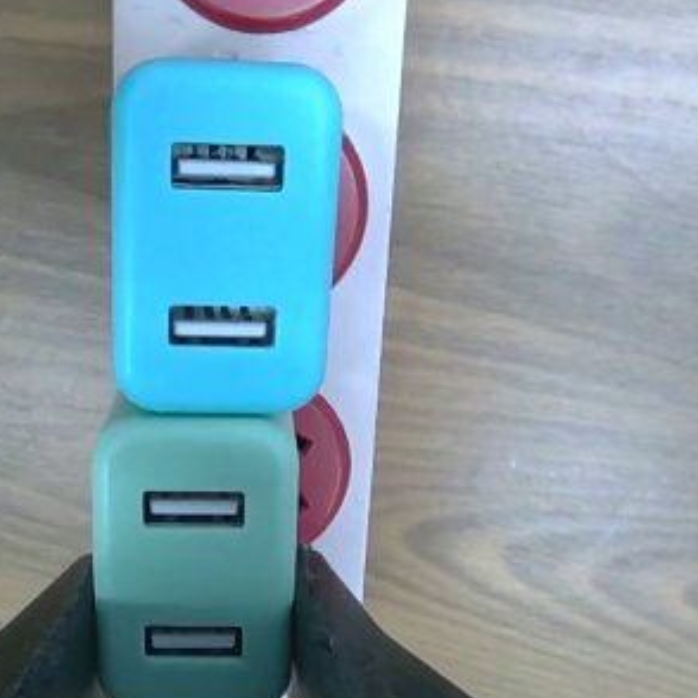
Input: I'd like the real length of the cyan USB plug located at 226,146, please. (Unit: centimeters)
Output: about 4.4 centimeters
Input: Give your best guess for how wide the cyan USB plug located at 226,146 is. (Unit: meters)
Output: about 0.028 meters
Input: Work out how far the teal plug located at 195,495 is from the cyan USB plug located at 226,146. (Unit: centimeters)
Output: about 4.5 centimeters
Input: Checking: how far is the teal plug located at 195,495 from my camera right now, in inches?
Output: about 4.9 inches
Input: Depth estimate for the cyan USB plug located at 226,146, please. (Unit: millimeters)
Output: about 117 millimeters
